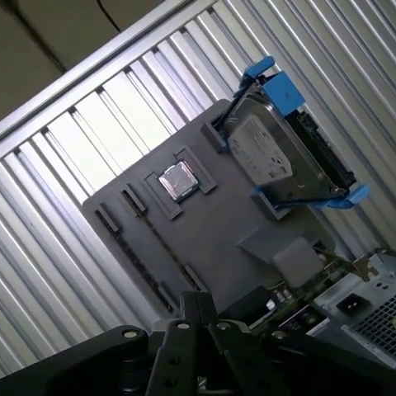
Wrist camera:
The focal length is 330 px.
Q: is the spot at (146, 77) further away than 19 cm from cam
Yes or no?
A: yes
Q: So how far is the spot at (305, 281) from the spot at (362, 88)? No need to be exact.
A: 27 cm
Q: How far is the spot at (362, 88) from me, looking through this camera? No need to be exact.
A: 40 cm
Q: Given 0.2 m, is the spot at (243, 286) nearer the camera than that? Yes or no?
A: no
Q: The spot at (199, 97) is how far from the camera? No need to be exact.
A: 38 cm
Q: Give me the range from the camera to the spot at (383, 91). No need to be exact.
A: 40 cm
